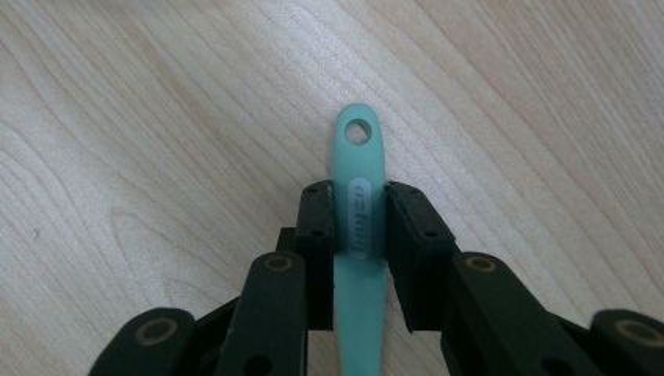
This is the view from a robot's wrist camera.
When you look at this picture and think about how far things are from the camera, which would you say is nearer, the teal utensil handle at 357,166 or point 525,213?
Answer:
The teal utensil handle at 357,166 is in front.
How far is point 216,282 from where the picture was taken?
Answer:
Approximately 11.2cm.
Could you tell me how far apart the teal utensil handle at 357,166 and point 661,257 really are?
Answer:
Best guess: 11.1cm.
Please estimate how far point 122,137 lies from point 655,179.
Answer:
Best guess: 17.4cm.
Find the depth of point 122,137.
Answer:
That's 10.8cm.
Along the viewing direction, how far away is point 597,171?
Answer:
That's 11.1cm.
